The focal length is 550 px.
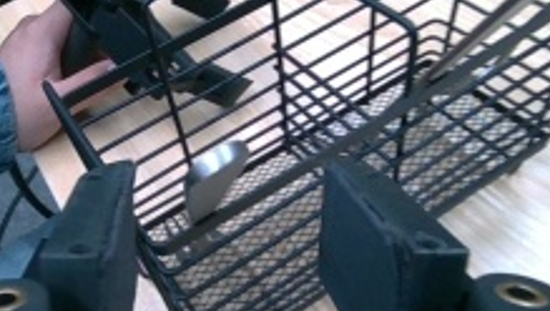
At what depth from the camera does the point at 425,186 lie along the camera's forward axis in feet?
0.99

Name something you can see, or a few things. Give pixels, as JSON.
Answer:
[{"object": "caddy", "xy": [355, 101]}, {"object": "spoon", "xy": [214, 174]}]

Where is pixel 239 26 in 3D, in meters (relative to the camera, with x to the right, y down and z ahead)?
(-0.028, -0.099, 0.419)

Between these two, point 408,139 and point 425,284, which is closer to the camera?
point 425,284

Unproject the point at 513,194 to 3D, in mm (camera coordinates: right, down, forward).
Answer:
(121, 20, 306)

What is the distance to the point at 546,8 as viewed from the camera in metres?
0.20

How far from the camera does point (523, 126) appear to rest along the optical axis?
295 millimetres

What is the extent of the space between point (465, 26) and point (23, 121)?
0.977 ft

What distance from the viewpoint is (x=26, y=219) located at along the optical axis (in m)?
1.12

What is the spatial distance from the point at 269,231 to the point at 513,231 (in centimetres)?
12.0

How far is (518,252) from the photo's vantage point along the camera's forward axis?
28.5 cm

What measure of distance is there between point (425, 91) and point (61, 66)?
0.802 feet

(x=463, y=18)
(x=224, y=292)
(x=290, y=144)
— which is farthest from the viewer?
(x=463, y=18)

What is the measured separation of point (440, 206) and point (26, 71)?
251mm

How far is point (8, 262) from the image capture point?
1.230ft

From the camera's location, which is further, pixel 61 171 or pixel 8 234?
pixel 8 234

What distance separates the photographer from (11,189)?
117.7 centimetres

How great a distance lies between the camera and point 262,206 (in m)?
0.31
